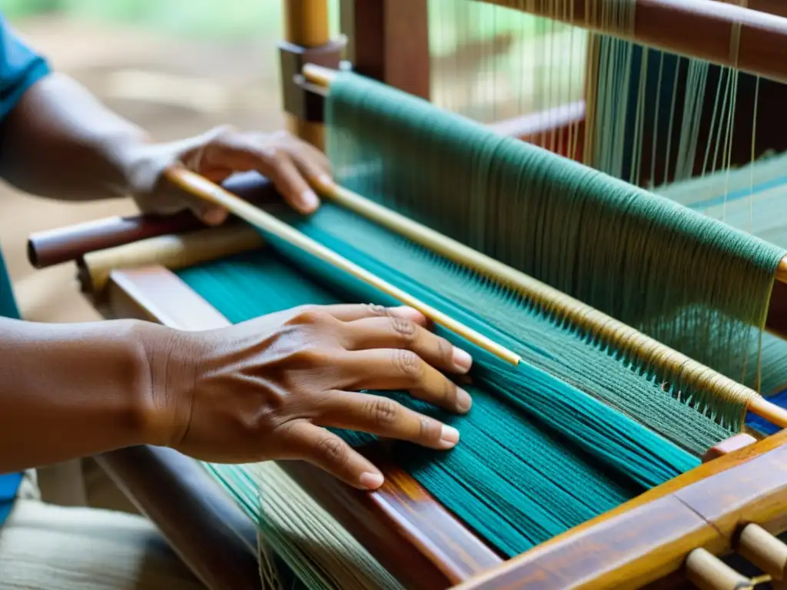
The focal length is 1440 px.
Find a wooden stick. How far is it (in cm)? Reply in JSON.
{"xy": [559, 301], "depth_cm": 87.3}
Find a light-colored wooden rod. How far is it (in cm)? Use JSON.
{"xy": [327, 255], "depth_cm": 92.8}
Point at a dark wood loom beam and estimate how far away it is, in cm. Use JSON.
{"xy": [131, 227], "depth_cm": 101.6}
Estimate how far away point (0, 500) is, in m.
1.011
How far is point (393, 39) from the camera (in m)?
1.084
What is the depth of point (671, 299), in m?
0.851
